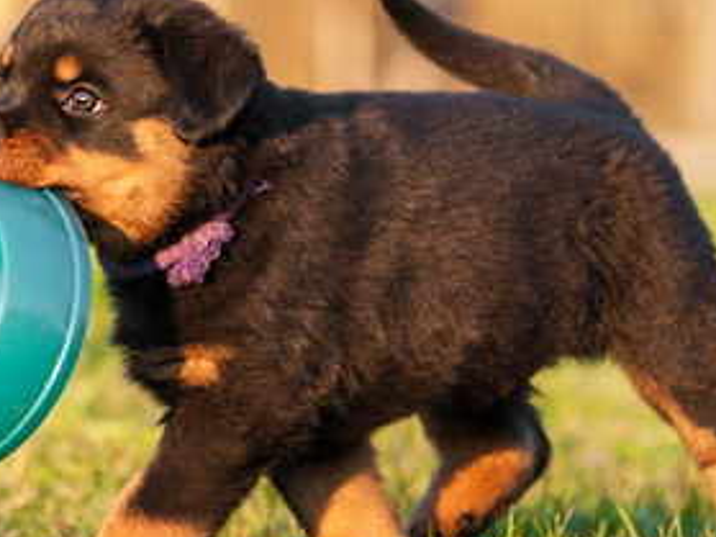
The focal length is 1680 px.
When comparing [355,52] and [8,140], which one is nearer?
[8,140]

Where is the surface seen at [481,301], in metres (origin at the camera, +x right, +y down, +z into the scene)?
(0.25, 0.07, 3.49)

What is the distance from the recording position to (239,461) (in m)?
3.19

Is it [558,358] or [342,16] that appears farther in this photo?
[342,16]

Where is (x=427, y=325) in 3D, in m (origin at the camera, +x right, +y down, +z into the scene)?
(0.14, 0.11, 3.46)

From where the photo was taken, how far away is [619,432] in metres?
5.94

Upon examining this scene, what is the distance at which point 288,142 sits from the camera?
3419 mm

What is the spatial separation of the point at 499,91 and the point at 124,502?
1576 millimetres

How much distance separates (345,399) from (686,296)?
2.79 ft

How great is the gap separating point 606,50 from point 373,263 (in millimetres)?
26194

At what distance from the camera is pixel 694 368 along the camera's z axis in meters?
3.74

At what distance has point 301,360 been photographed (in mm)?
3250

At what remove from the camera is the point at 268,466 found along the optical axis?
10.7ft

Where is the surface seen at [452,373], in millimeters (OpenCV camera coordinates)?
(194, 216, 3497)

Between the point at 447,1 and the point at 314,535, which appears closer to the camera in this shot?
the point at 314,535

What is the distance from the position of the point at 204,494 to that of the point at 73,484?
1208mm

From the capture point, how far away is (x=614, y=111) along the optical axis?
13.5 feet

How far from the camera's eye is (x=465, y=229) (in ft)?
11.5

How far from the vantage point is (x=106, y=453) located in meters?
4.71

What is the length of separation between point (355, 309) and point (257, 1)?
25.4 metres

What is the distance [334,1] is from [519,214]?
40.3ft
